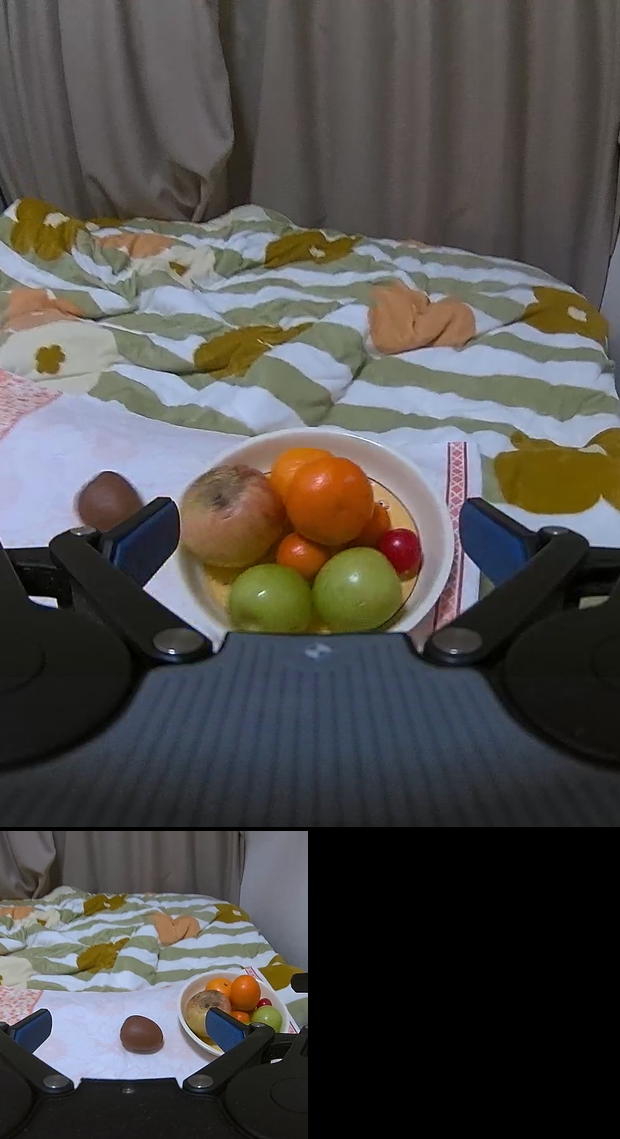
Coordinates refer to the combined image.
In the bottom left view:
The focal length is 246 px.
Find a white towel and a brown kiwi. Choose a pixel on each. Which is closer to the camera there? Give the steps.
White towel: pixel (78, 1015), depth ≈ 41.7 cm
Brown kiwi: pixel (141, 1034), depth ≈ 34.5 cm
Comparison: 34.5 < 41.7
Closer to the camera: brown kiwi
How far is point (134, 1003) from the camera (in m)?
0.446
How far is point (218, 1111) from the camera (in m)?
0.049
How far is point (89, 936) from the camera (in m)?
0.997
